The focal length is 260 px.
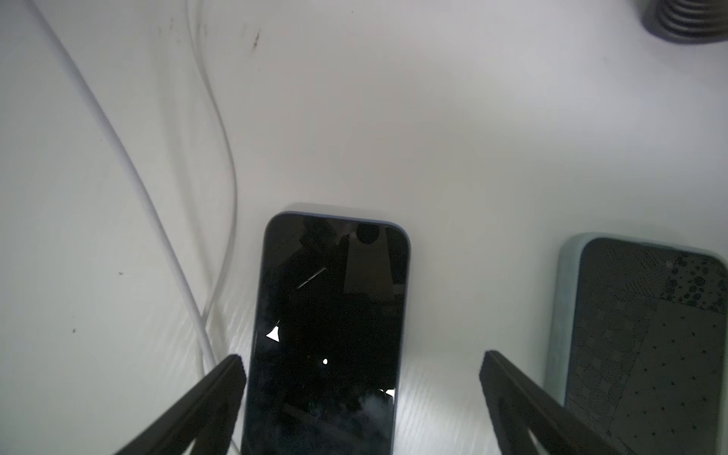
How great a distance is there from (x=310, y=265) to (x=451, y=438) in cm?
10.6

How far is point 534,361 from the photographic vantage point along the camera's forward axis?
0.422 feet

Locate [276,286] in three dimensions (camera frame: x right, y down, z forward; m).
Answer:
(-0.041, 0.029, 0.126)

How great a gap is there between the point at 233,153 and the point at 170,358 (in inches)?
4.13

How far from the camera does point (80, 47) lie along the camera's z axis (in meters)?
0.143

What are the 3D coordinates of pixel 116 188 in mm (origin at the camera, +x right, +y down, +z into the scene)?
(-132, -17, 138)

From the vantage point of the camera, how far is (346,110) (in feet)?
0.459

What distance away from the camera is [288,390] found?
12.3 centimetres

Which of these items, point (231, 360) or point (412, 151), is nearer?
point (231, 360)

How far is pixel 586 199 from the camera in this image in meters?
0.135

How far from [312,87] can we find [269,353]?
0.131 meters

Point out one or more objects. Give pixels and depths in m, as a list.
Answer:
- phone (334,315): 0.124 m

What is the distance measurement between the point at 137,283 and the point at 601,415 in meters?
0.237

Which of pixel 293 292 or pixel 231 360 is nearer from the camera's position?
pixel 231 360

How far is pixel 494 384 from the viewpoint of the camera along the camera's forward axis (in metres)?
0.088

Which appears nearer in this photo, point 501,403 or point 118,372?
point 501,403

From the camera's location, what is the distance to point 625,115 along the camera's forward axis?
0.138 m

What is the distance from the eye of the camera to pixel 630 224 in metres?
0.134
